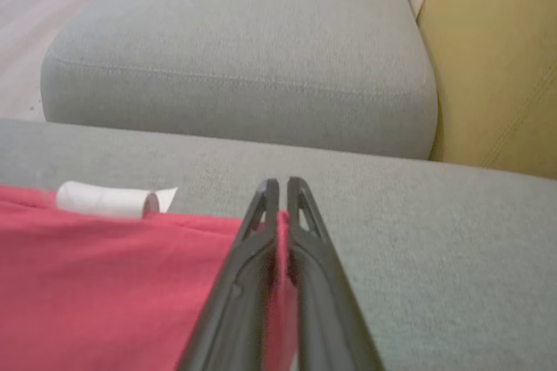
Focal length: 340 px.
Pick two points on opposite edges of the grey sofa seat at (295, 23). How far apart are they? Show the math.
Actual span ≈ 49.7 cm
Opposite edges: (93, 3), (419, 36)
Span in the image = √((419 - 93)² + (36 - 3)²) = 328 px
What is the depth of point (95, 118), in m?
0.445
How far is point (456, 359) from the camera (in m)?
0.167
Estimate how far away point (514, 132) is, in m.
0.358
